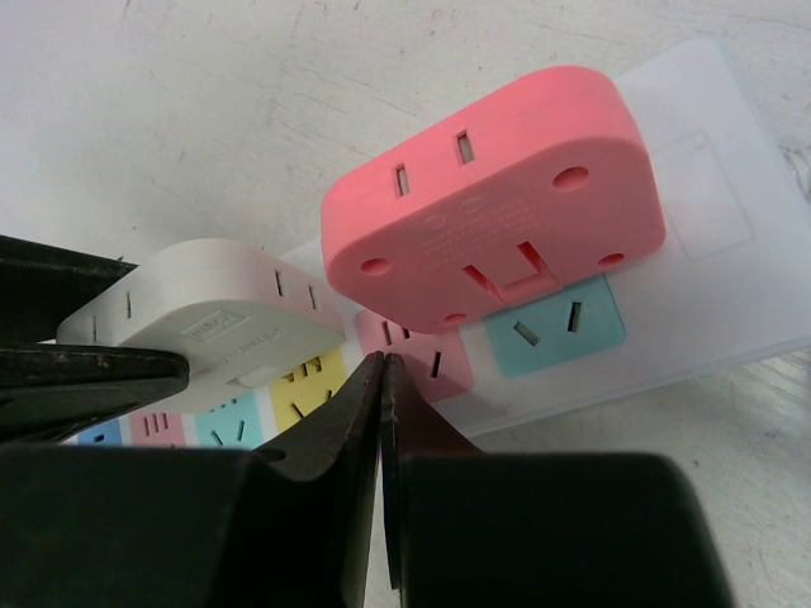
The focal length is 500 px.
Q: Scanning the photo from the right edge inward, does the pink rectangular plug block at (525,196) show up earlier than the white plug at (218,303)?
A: yes
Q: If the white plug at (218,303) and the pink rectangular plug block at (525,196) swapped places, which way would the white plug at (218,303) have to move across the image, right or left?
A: right
